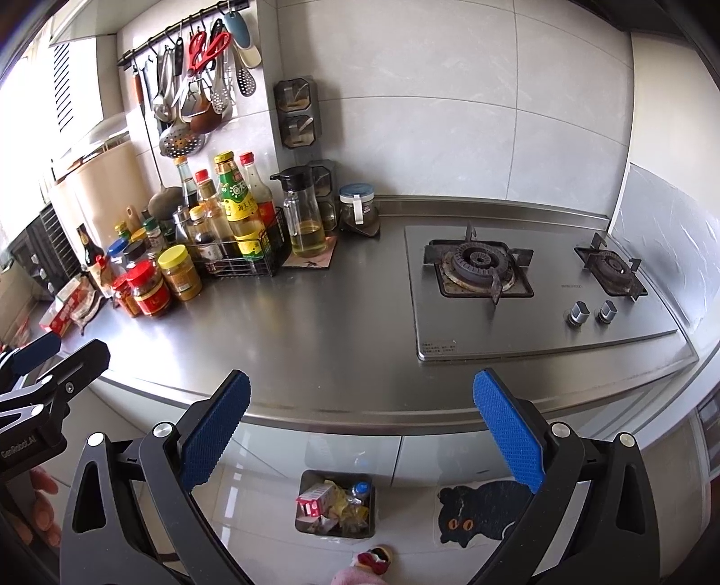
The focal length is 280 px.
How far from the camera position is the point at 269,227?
1.850 ft

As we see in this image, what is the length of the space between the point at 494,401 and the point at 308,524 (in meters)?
0.752

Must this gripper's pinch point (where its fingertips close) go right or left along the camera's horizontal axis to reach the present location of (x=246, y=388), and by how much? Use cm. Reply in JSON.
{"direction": "left", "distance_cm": 4.8}

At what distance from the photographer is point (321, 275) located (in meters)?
0.560

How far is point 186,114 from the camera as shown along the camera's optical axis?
0.415 meters

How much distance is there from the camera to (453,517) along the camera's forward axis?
2.444 ft

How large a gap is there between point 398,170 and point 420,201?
103 millimetres

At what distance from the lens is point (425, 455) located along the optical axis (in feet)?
1.584

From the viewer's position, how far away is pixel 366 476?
2.099 ft

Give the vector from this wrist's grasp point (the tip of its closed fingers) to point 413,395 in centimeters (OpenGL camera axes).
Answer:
(7.1, -9.7, -22.0)

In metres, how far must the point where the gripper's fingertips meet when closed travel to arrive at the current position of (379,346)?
0.291

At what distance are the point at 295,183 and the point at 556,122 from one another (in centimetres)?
72.2

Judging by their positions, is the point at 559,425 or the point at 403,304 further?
the point at 403,304

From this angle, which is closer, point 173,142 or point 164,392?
point 164,392

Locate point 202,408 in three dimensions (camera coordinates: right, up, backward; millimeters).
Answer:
(-53, -38, -77)

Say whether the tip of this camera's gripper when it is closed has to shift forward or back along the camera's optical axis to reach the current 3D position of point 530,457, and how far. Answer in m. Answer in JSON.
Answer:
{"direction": "back", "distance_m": 0.070}

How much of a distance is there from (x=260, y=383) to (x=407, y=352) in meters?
0.222

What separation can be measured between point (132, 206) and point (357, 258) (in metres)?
0.641

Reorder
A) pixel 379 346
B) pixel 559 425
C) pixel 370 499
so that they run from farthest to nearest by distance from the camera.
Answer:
1. pixel 370 499
2. pixel 379 346
3. pixel 559 425

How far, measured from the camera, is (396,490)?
0.860 metres

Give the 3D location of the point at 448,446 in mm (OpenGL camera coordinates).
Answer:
(166, -280, -443)

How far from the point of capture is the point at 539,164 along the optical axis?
606 mm

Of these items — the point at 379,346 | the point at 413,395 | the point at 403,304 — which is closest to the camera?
the point at 413,395

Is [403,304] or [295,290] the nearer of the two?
[403,304]

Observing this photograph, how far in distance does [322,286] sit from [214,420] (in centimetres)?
45.9

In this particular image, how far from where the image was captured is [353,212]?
0.647m

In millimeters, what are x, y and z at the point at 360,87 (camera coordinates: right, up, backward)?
(2, 502, -533)
